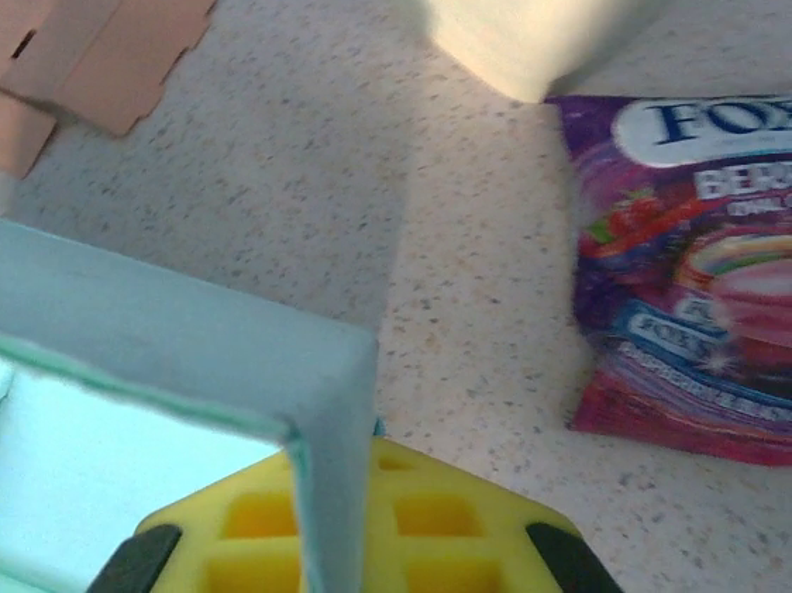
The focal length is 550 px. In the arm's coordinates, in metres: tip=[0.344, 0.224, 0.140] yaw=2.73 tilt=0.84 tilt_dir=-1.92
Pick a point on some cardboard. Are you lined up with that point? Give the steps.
Cardboard: at (41, 11)
Going straight down, the gripper lands at: (376, 471)
Error right in the picture ≈ -0.172 m
Error up in the picture ≈ 0.232 m
Picture right, in the arm's axes = (cos(yaw), sin(yaw)) = (cos(2.73), sin(2.73)) = (-0.916, 0.400)
Picture up, in the arm's axes = (-sin(yaw), cos(yaw)) = (-0.400, -0.916)
Move = error right · picture right + error up · picture up = -0.172 · (-0.916, 0.400) + 0.232 · (-0.400, -0.916) = (0.065, -0.281) m
Goal = tip + move = (0.344, 0.224) + (0.065, -0.281) = (0.409, -0.057) m
Length of the move = √(0.065² + (-0.281)²) = 0.288 m
Lined up (within 0.02 m)? 0.288 ≥ 0.02, so no
